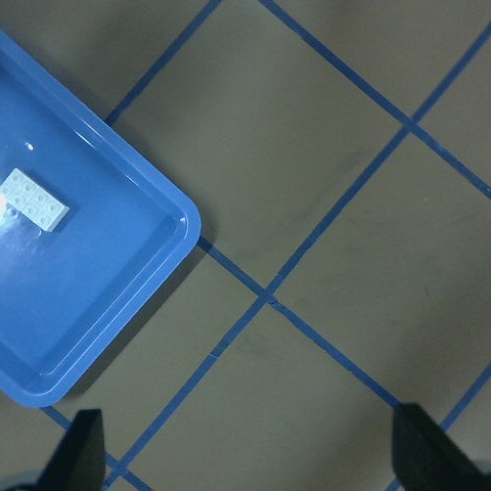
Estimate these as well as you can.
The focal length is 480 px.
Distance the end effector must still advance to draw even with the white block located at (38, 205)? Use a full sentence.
Ignoring sideways offset, the white block located at (38, 205) is ahead of the fingertips along the gripper's pointing direction by 32.8 centimeters.
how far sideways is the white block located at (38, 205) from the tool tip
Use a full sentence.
Seen from the wrist camera, the white block located at (38, 205) is offset from the fingertips by 18.6 centimeters to the left.
